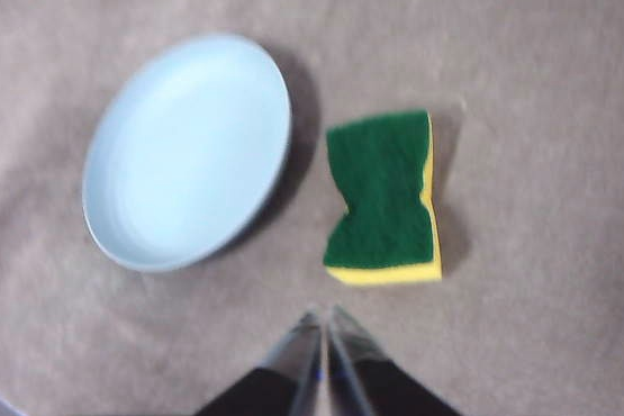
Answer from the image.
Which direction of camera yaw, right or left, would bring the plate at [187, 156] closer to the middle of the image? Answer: Left
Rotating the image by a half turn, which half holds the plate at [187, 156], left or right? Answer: Right
